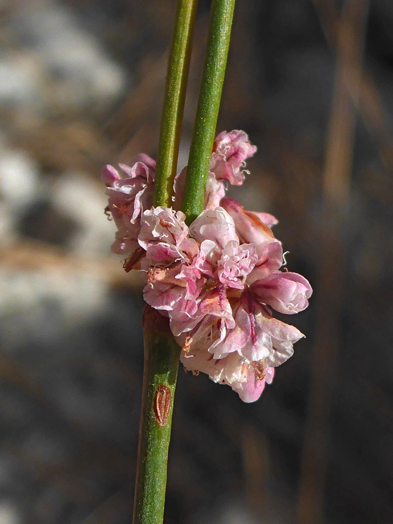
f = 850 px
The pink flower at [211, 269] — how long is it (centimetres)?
1.3cm
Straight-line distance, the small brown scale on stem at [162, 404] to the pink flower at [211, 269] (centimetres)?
0.7cm
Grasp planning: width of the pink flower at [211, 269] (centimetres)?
0.7cm
